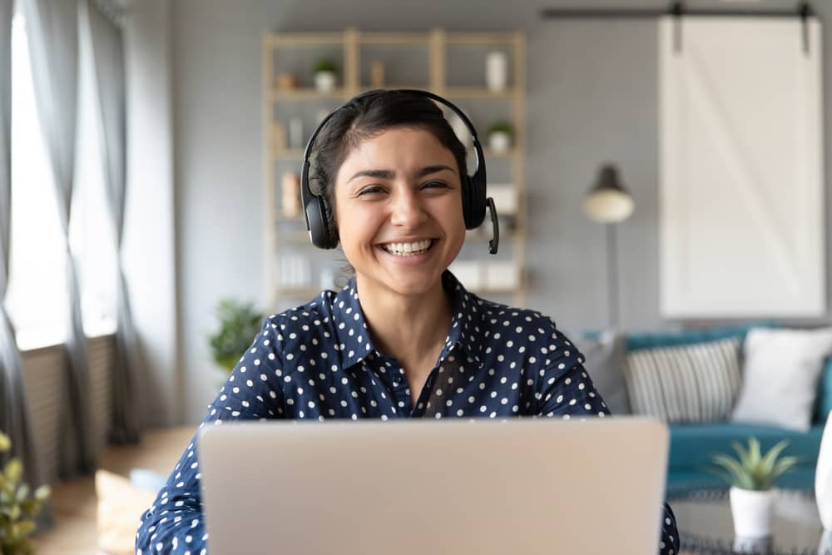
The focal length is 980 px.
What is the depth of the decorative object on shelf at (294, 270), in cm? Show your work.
Edge pixels: (294, 251), (294, 288)
True size ≈ 23.5 cm
Size in pixels = 288 - 251 = 37 px
Distance = focal length × true size / size in pixels = 980 × 23.5 / 37 = 622.4 cm
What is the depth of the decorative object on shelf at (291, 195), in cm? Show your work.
Edge pixels: (289, 172), (291, 218)
True size ≈ 29.8 cm
Size in pixels = √((291 - 289)² + (218 - 172)²) = 46 px
Distance = focal length × true size / size in pixels = 980 × 29.8 / 46 = 634.9 cm
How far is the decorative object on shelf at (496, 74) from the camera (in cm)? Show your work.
Edge pixels: (496, 51), (496, 92)
True size ≈ 26.7 cm
Size in pixels = 92 - 51 = 41 px
Distance = focal length × true size / size in pixels = 980 × 26.7 / 41 = 638.2 cm
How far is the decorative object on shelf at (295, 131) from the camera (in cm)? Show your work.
Edge pixels: (295, 117), (296, 148)
True size ≈ 20.1 cm
Size in pixels = √((296 - 295)² + (148 - 117)²) = 31 px
Distance = focal length × true size / size in pixels = 980 × 20.1 / 31 = 635.4 cm
